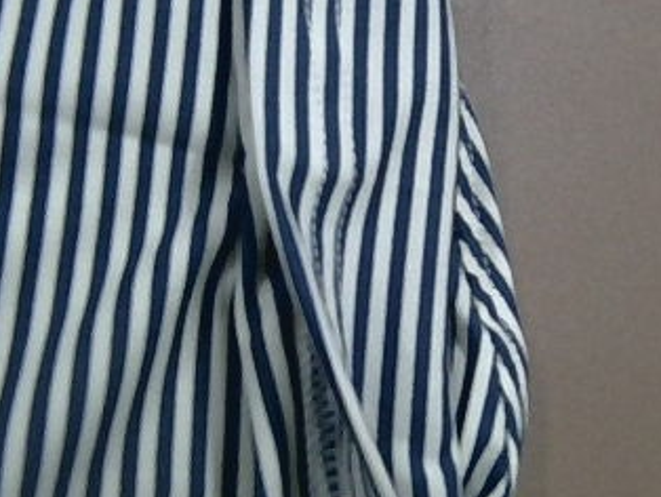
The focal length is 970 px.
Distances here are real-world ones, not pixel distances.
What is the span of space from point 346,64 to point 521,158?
0.160 ft

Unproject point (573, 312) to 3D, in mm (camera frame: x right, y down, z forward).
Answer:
(55, 14, 216)

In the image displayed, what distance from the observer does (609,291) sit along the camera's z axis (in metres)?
0.221

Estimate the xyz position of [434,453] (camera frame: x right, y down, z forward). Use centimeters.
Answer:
(2.0, 3.9, 18.2)

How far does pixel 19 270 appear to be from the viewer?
0.585 ft

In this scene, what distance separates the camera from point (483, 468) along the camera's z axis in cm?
18.4

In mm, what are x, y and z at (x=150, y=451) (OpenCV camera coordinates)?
(-33, 37, 177)

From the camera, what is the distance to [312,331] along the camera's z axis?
18.0 centimetres

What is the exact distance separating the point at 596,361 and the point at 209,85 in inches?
4.05

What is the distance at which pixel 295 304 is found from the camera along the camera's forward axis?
18.6 centimetres

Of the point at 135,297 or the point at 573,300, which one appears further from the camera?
the point at 573,300

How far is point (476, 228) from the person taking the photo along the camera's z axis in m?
0.211

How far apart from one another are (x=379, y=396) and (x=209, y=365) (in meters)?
0.033

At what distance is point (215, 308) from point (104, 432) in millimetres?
32

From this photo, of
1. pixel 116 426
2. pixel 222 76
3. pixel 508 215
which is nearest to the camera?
pixel 116 426

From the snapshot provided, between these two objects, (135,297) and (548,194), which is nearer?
(135,297)

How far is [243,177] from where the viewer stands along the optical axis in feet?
0.633

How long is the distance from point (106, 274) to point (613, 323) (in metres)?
0.113

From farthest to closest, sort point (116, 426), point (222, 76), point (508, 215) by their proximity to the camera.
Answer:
point (508, 215), point (222, 76), point (116, 426)

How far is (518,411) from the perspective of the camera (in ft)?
0.635

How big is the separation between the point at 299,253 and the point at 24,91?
2.34 inches

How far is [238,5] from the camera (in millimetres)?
198
